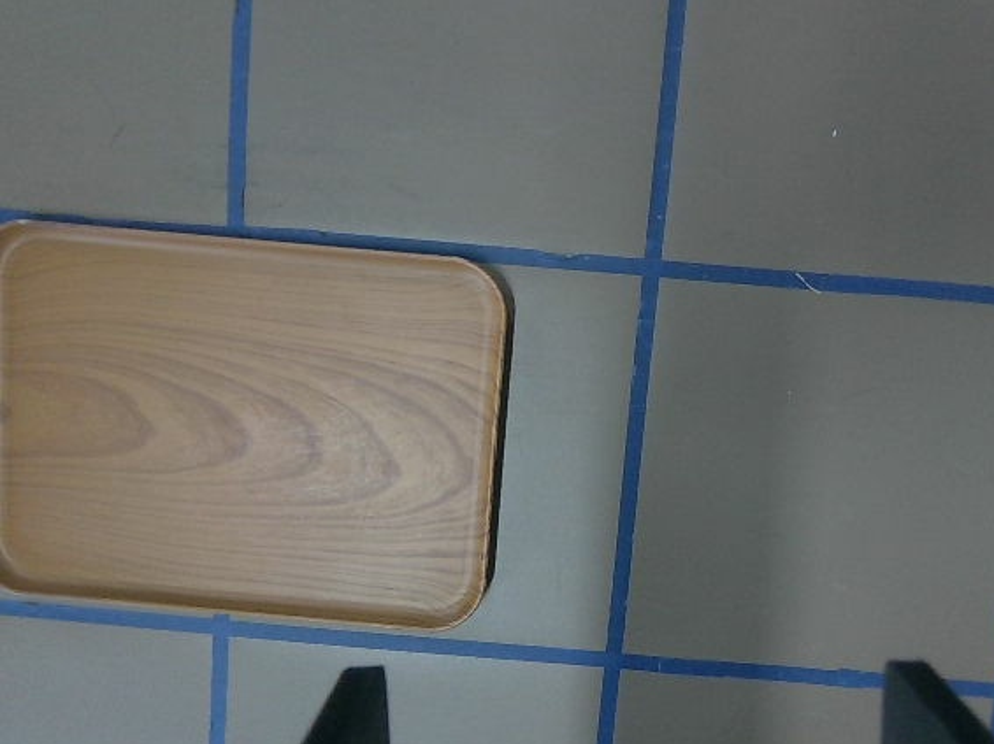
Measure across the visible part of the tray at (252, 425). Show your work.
True span ≈ 22.4 cm
Opposite edges: (226, 607), (257, 240)
Span in the image = √((257 - 226)² + (607 - 240)²) = 368 px
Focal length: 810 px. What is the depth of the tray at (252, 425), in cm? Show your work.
Depth = focal length × true span / span in the image = 810 × 22.4 / 368 = 49.3 cm
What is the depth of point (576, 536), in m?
0.494
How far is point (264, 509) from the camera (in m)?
0.492
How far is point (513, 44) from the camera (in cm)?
46.0
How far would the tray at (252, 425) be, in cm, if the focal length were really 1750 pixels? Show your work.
Depth = focal length × true span / span in the image = 1750 × 22.4 / 368 = 106.5 cm
